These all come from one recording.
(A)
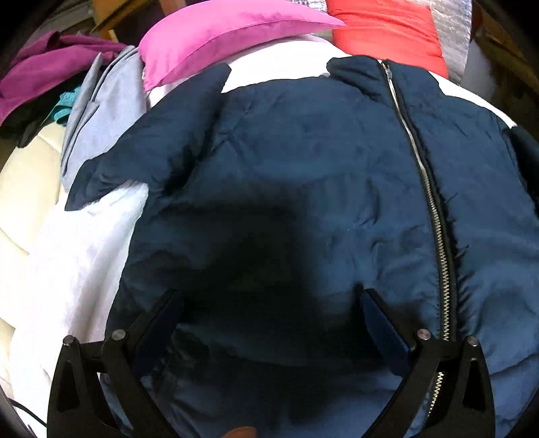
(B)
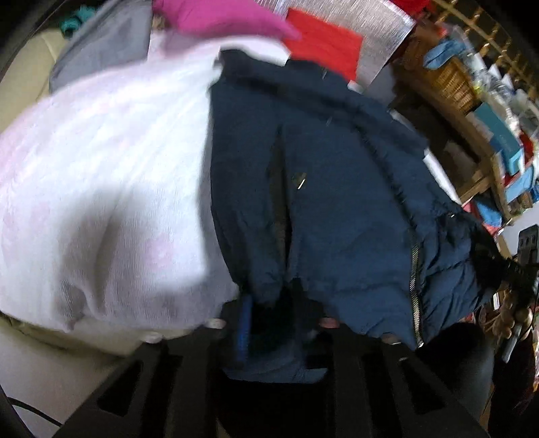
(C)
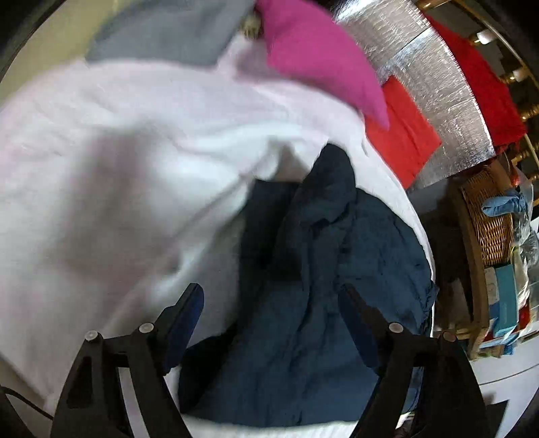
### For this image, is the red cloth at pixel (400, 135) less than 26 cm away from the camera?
Nope

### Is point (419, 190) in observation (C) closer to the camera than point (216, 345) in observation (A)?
Nope

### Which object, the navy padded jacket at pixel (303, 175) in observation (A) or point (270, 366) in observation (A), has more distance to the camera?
The navy padded jacket at pixel (303, 175) in observation (A)

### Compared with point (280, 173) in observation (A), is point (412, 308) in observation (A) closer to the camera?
Yep

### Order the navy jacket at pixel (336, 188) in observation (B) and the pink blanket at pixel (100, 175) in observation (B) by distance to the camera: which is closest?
The pink blanket

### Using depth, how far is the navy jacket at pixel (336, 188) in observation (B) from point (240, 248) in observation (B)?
12.5 cm

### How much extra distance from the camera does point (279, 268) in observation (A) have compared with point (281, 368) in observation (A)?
2.5 cm

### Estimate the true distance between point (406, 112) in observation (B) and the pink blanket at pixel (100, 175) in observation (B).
146.9 cm

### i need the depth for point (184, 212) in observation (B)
14.8 cm

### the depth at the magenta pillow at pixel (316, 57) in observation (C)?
25.4 cm

